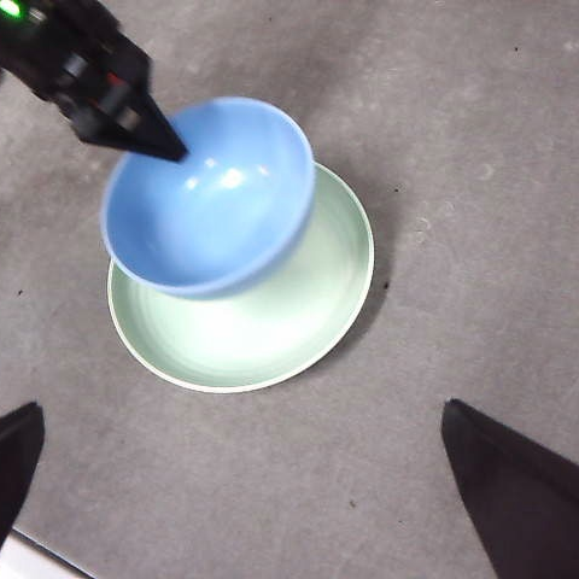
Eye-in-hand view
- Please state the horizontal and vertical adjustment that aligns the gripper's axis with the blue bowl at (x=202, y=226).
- left 2.8 centimetres, then down 2.4 centimetres
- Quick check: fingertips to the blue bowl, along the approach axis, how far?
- 26.2 centimetres
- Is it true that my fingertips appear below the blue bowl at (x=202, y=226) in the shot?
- yes
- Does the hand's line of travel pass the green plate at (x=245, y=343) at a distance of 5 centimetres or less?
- no
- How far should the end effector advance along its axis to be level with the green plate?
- 24.6 centimetres
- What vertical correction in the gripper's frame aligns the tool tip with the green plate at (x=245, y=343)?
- down 10.7 centimetres
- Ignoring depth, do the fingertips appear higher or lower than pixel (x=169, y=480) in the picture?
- higher
